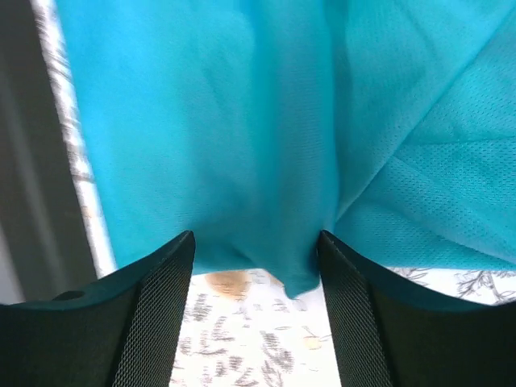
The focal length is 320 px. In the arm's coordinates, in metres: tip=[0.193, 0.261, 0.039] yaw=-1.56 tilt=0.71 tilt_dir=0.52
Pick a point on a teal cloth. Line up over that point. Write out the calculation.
Teal cloth: at (255, 125)
Going straight down, the gripper lands at: (261, 232)
Gap right in the picture: about -0.001 m
Gap up in the picture: about 0.051 m
Picture right, in the arm's axes = (cos(yaw), sin(yaw)) = (cos(-1.56), sin(-1.56)) = (0.011, -1.000)
Picture up, in the arm's axes = (-sin(yaw), cos(yaw)) = (1.000, 0.011)
Move = gap right * picture right + gap up * picture up = -0.001 * (0.011, -1.000) + 0.051 * (1.000, 0.011) = (0.051, 0.002) m
Goal = tip + move = (0.193, 0.261) + (0.051, 0.002) = (0.244, 0.263) m
Length of the move = sqrt(0.051^2 + 0.002^2) = 0.051 m
Lined up before the move (within 0.02 m)? 0.051 >= 0.02, so no
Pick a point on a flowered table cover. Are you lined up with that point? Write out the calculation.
Flowered table cover: at (268, 339)
Going straight down, the gripper lands at: (261, 232)
Gap right in the picture: about -0.004 m
Gap up in the picture: about -0.080 m
Picture right, in the arm's axes = (cos(yaw), sin(yaw)) = (cos(-1.56), sin(-1.56)) = (0.011, -1.000)
Picture up, in the arm's axes = (-sin(yaw), cos(yaw)) = (1.000, 0.011)
Move = gap right * picture right + gap up * picture up = -0.004 * (0.011, -1.000) + (-0.080) * (1.000, 0.011) = (-0.080, 0.003) m
Goal = tip + move = (0.193, 0.261) + (-0.080, 0.003) = (0.113, 0.264) m
Length of the move = sqrt((-0.080)^2 + 0.003^2) = 0.080 m
Lined up (within 0.02 m)? 0.080 >= 0.02, so no
